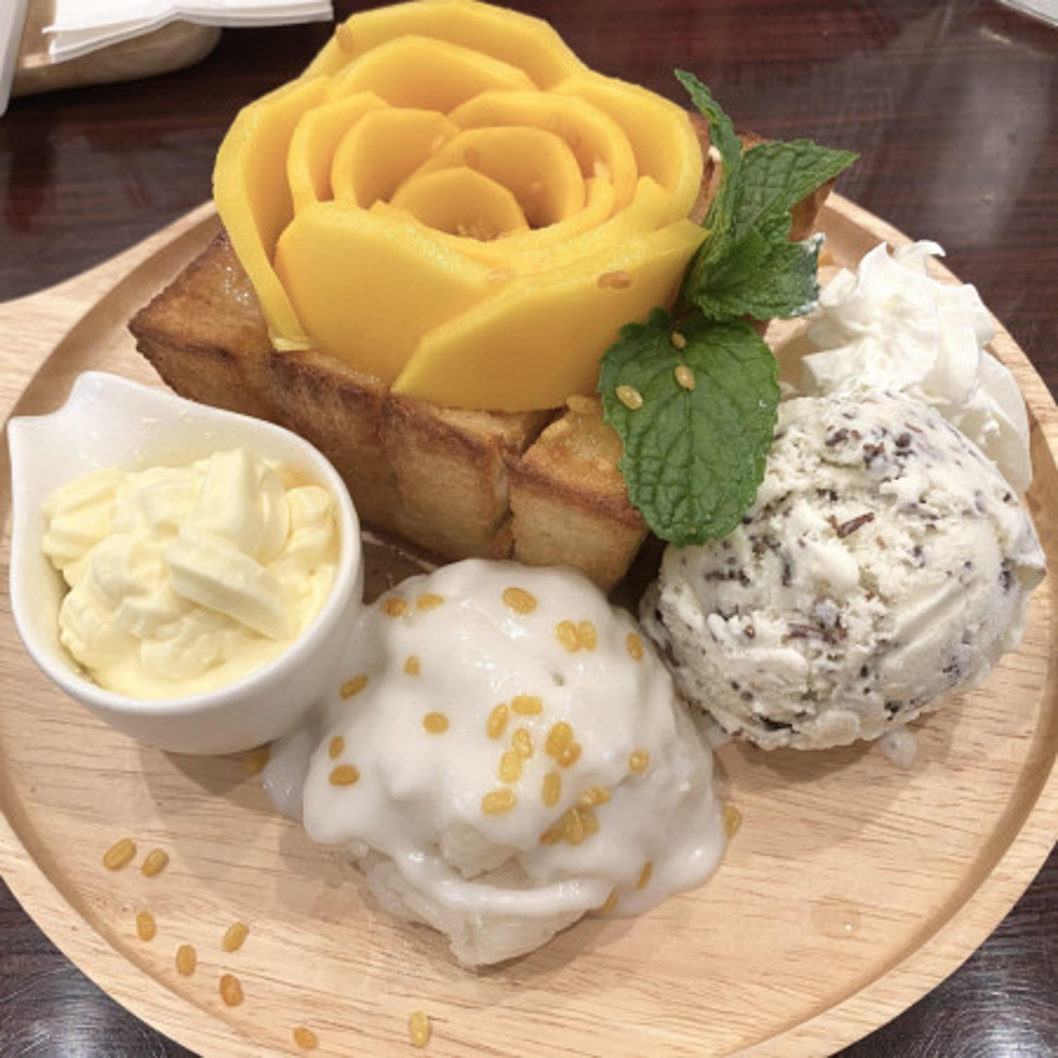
**For the log: distance between the mint sprig at pixel (713,344) and the yellow mango at pixel (548,327)? Report lengths in metres.**
0.032

**I'd like the distance from the camera to the white ceramic bowl. Report lengths in metres.**
0.274

**camera to the golden brown toast distance pls
Report lengths in metres.**
0.277

